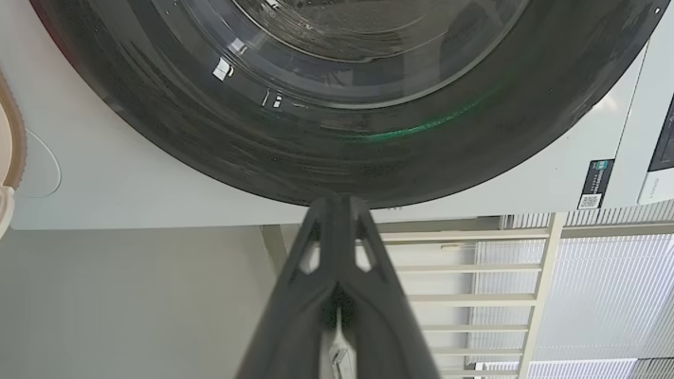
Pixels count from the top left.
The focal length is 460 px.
[request] Please report the distance between the lens and the spot at (191,250). In mm, please.
[reply] Looks like 1122 millimetres.
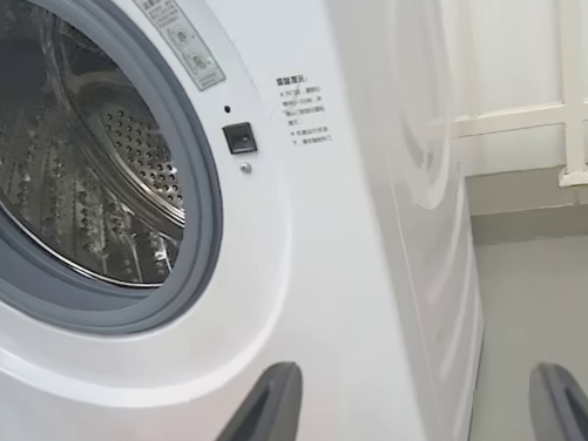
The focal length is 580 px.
[request] Please report the distance between the lens and the spot at (264,439). In mm, please.
[reply] Looks like 86 millimetres.
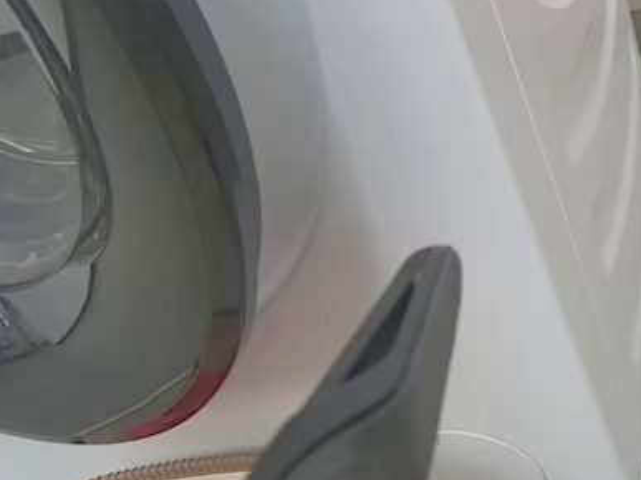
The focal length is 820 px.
[request] Please report the distance between the lens and the spot at (439,53). In mm, please.
[reply] Looks like 367 millimetres.
